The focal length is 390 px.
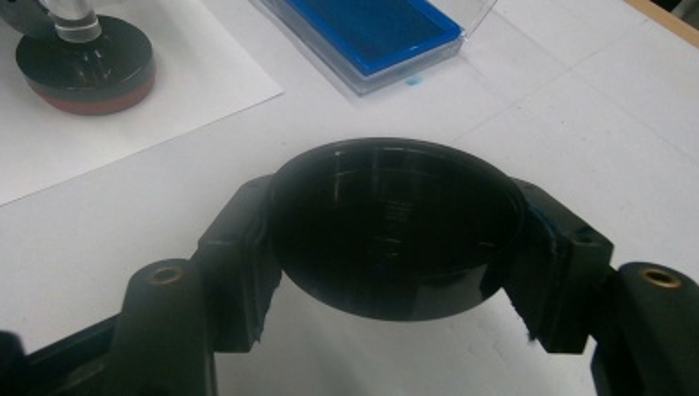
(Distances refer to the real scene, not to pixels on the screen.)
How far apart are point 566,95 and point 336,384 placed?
22.9cm

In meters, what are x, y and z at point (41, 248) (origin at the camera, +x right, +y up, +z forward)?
(-0.110, -0.018, 0.140)

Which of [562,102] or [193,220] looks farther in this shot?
[562,102]

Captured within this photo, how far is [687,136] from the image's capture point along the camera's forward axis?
0.251 meters

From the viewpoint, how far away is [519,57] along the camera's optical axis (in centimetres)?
26.4

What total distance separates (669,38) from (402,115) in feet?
0.935

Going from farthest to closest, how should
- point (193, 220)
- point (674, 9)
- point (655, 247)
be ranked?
1. point (674, 9)
2. point (655, 247)
3. point (193, 220)

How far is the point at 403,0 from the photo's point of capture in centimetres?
24.6

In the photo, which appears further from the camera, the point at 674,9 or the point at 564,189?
the point at 674,9

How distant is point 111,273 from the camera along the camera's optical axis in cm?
13.9

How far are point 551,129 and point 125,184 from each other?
227 millimetres

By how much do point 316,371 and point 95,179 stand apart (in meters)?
0.116

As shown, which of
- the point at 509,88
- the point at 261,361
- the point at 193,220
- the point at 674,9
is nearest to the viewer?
the point at 261,361

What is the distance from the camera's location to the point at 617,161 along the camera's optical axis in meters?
0.225

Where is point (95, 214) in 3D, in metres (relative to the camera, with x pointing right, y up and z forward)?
(-0.098, -0.007, 0.150)

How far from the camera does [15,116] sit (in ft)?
0.546

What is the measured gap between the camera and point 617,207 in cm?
20.4

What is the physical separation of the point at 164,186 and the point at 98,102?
48mm

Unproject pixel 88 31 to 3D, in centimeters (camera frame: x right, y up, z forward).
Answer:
(-10.6, 6.8, 15.7)

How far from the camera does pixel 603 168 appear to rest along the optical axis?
0.717ft

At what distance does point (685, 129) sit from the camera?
10.03 inches

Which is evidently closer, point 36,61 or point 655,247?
point 36,61

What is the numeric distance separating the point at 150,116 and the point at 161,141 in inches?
0.64
